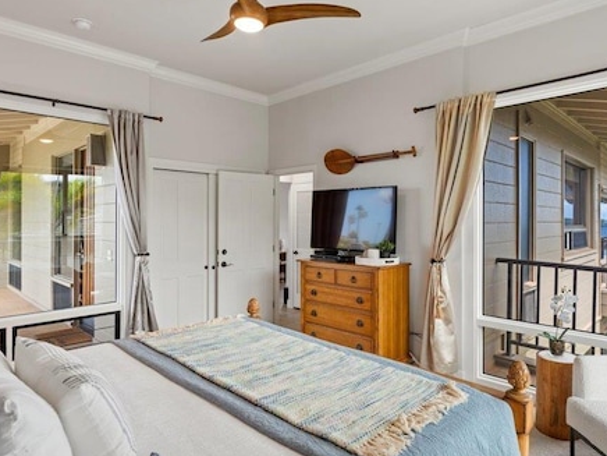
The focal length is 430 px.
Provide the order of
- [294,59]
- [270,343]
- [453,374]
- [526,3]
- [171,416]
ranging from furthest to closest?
[294,59]
[453,374]
[526,3]
[270,343]
[171,416]

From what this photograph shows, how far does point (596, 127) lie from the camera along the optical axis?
11.7ft

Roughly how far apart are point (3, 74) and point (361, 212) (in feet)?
10.5

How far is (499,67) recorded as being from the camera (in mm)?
3352

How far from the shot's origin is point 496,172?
3692 mm

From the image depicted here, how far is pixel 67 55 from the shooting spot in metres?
3.98

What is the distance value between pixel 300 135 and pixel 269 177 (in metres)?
0.67

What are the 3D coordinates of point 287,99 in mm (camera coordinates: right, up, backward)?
(-182, 1565, -5272)

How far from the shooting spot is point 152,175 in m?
4.61

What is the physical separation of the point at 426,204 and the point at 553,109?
1362 mm

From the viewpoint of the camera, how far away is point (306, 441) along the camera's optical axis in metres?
1.35

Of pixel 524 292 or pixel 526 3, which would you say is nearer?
pixel 526 3

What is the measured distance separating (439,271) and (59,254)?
340 centimetres

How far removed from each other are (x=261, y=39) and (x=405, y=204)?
196 cm

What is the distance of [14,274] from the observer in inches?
151

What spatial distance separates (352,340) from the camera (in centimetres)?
380

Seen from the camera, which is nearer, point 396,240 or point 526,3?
point 526,3

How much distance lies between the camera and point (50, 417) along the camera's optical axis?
113 centimetres

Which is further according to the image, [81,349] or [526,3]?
[526,3]

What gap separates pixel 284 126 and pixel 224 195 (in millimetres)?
1149

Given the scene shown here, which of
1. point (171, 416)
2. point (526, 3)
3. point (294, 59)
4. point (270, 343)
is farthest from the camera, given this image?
point (294, 59)

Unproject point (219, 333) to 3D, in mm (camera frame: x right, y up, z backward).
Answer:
(-475, -606, -2533)

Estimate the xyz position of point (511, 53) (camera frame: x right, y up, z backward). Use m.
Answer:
(1.65, 1.38, -3.28)
